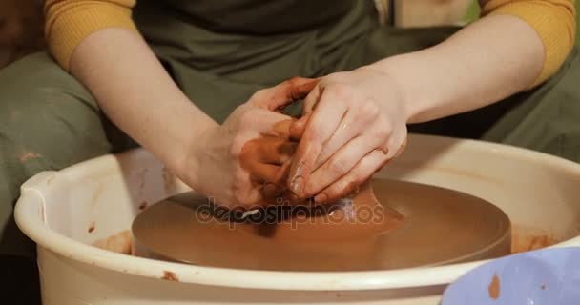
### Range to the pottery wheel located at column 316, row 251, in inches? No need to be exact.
Roughly 35 in.

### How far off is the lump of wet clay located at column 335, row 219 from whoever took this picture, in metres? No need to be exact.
Roughly 0.92 m.

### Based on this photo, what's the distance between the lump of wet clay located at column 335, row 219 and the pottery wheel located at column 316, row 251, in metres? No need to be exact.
Roughly 0.05 m.

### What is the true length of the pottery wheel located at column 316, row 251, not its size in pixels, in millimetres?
Roughly 282 mm.

